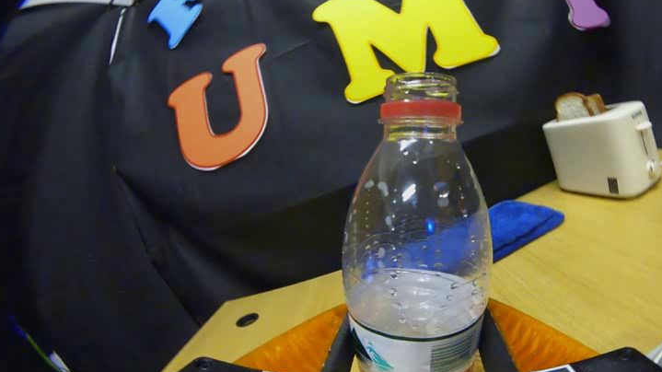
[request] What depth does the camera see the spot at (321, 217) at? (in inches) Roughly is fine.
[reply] About 23 in.
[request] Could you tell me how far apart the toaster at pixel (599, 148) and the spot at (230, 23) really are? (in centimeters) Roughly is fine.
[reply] Best guess: 84 cm.
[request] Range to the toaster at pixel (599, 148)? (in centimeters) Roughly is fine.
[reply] Approximately 31 cm.
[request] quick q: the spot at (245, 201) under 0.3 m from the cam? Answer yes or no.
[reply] no
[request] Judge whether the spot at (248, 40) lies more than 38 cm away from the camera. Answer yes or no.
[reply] yes
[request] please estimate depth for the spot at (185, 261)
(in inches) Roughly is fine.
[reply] The spot at (185, 261) sits about 26 in away.
